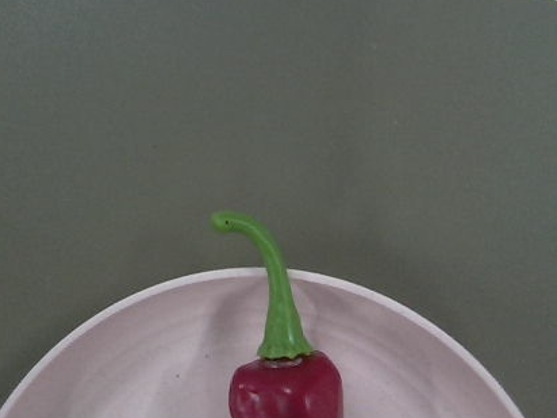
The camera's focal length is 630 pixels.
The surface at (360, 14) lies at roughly 253 millimeters from the camera.
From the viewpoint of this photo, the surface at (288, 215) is 243 millimeters away.
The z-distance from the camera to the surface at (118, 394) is 228 millimeters.
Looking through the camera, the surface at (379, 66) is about 250 millimeters away.
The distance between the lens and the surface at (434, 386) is 220 millimeters.
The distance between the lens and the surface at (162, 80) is 251 millimeters.
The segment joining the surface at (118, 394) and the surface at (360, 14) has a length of 174 millimeters.
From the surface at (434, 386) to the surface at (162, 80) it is 153 millimeters.
